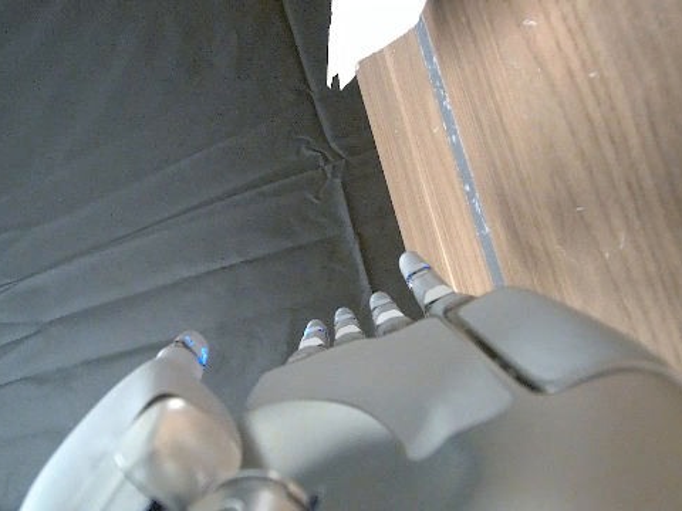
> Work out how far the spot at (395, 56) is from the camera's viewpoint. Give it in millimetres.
about 339 mm
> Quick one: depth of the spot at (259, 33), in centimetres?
about 55.3 cm
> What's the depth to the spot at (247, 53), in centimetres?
about 54.8 cm
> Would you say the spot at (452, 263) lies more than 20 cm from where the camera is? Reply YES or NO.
YES
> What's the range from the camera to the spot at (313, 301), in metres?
about 0.498 m
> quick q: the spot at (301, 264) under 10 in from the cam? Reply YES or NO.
NO
